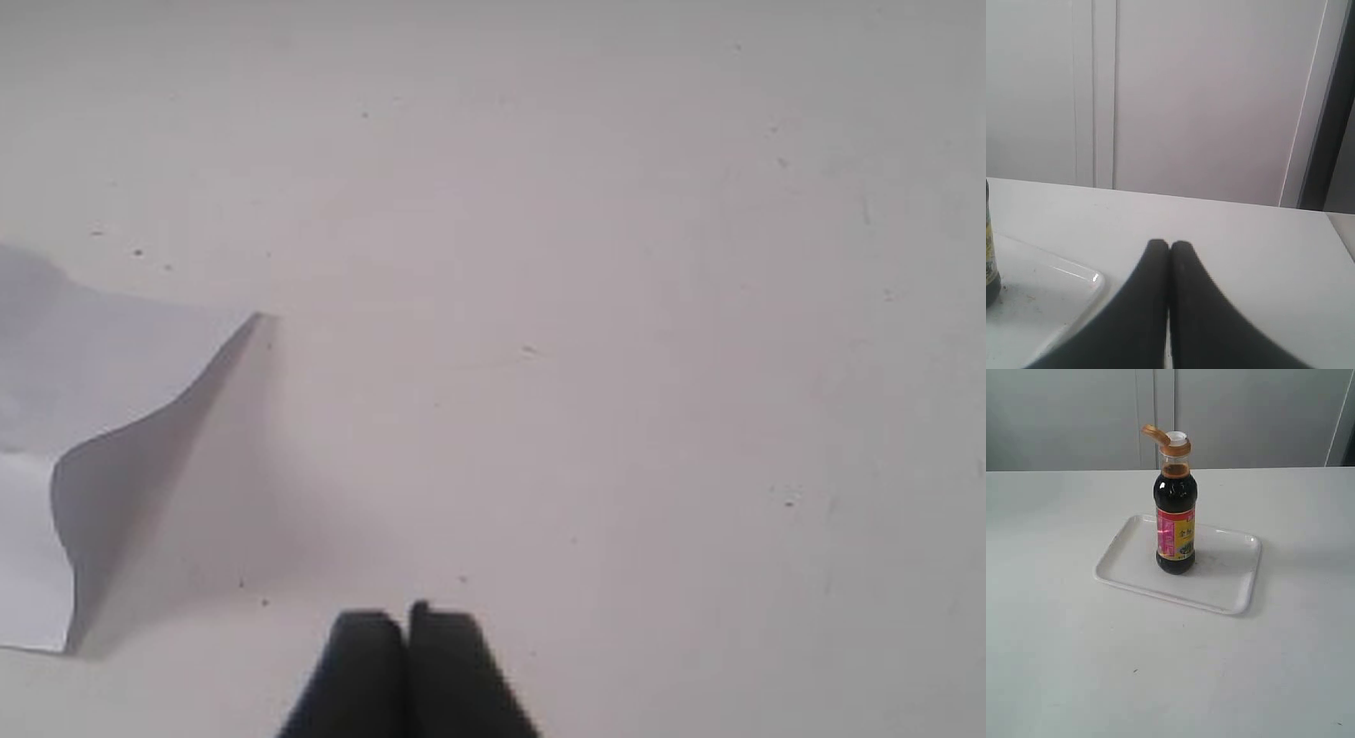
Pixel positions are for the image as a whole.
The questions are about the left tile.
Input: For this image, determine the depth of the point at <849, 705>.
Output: It's 26.8 centimeters away.
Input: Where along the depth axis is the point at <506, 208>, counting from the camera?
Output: I'd estimate 38.7 centimeters.
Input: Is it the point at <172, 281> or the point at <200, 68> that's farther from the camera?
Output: The farther one is the point at <200, 68>.
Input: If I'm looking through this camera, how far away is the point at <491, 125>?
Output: Roughly 42.1 centimeters from the viewpoint.
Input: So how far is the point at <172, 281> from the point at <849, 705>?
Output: Approximately 20.9 centimeters.
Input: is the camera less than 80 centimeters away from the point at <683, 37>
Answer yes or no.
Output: yes
